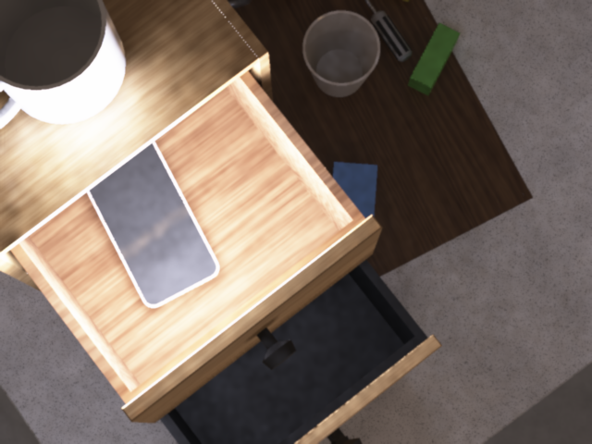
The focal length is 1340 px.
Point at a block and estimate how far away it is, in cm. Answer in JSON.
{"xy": [434, 59], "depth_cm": 159.6}
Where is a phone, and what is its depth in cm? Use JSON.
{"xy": [154, 228], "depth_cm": 109.9}
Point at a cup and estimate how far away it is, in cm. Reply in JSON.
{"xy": [340, 52], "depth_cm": 163.4}
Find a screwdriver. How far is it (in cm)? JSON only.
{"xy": [390, 34], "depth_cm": 162.1}
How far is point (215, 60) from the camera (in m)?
0.97
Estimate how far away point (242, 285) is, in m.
1.10
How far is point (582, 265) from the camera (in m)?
1.60
